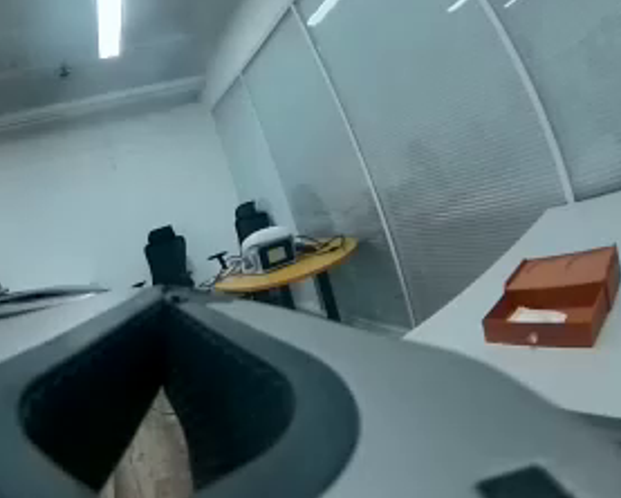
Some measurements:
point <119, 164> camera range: 3.46 metres
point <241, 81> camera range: 2.99 metres
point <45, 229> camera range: 3.10 metres
